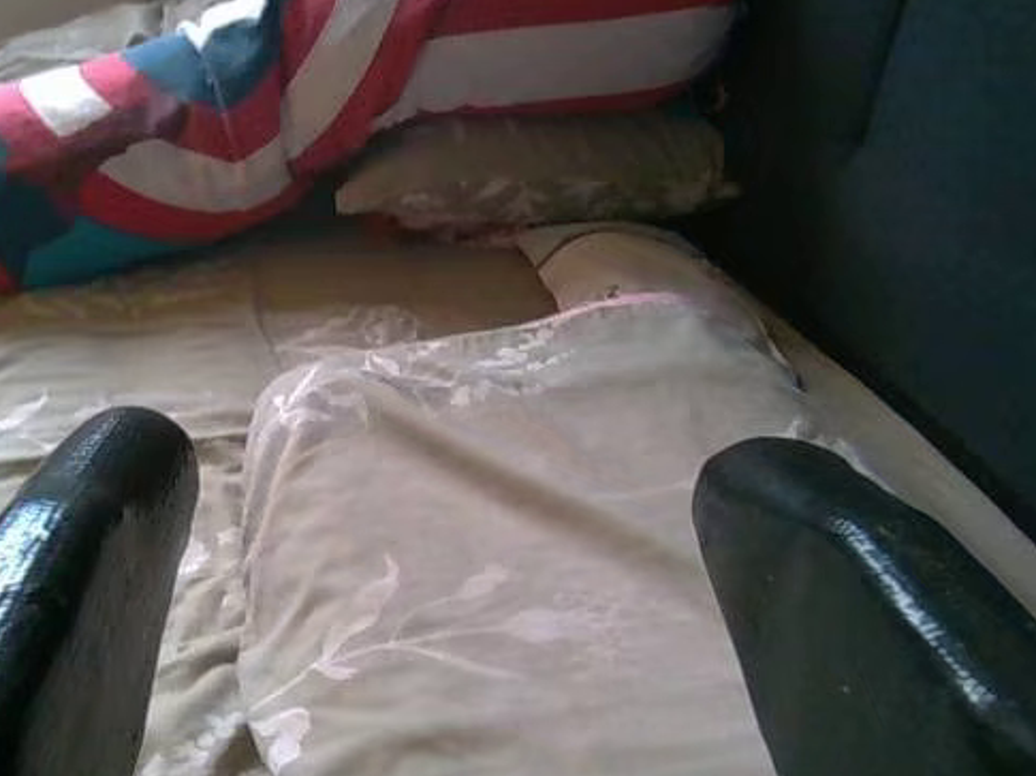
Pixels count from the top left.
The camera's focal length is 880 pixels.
**Question:** Along its longest axis, how long is the pillow located at (x=447, y=174)? Tell me briefly.
**Answer:** Maybe 390 millimetres.

**Question:** Could you tell me the width of the pillow located at (x=447, y=174)? Tell me briefly.
**Answer:** Around 103 millimetres, I'd say.

**Question:** Looking at this photo, what's the depth of the pillow located at (x=447, y=174)? Tell me briefly.
**Answer:** Roughly 847 millimetres from the viewpoint.

